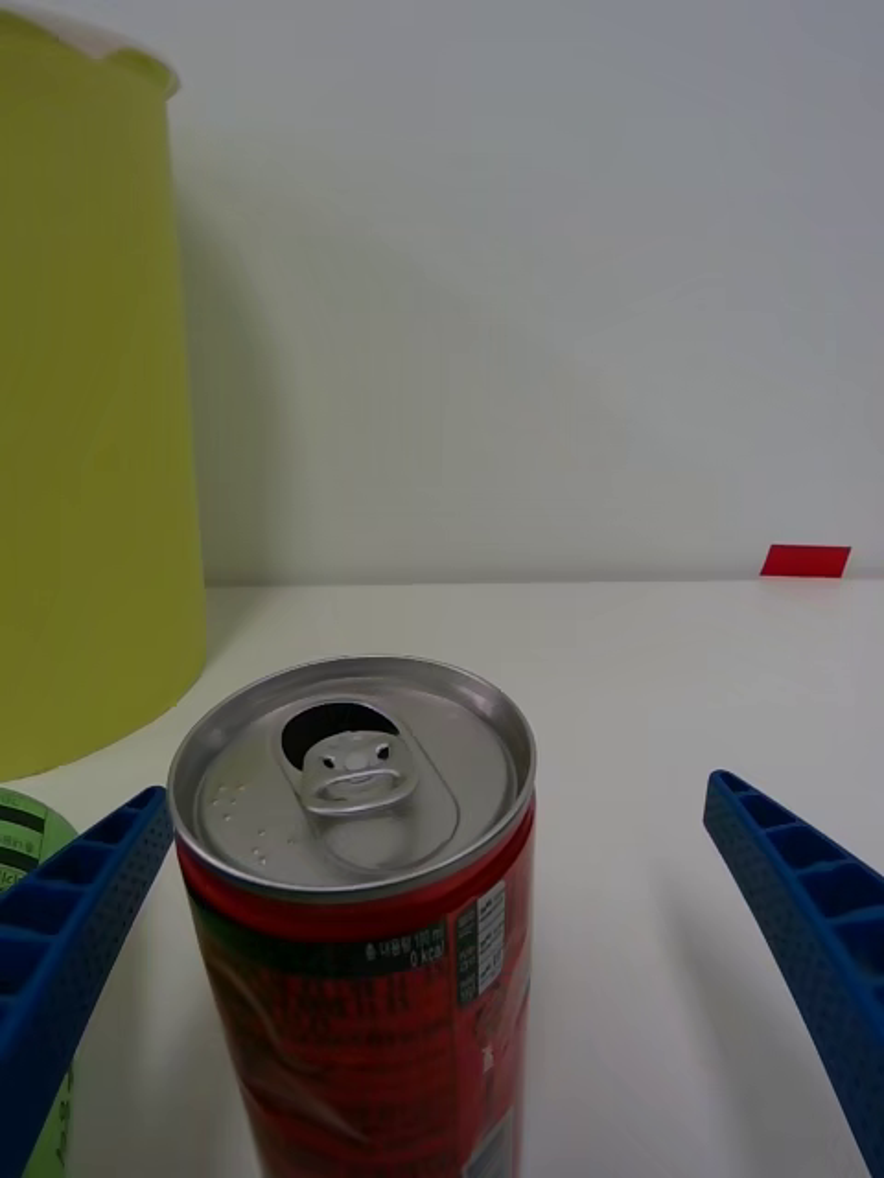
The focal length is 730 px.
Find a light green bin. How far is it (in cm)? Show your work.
Location: (83, 407)
Edge pixels: (103, 45), (103, 746)
Apparent size = 746 - 45 = 701 px
Physical size ≈ 22.9 cm
Distance from the camera = focal length * physical size / apparent size = 730 * 22.9 / 701 = 23.8 cm
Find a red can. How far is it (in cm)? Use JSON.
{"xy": [369, 921], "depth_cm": 8.5}
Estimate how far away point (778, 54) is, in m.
0.291
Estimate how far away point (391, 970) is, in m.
0.089
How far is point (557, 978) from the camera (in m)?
0.186
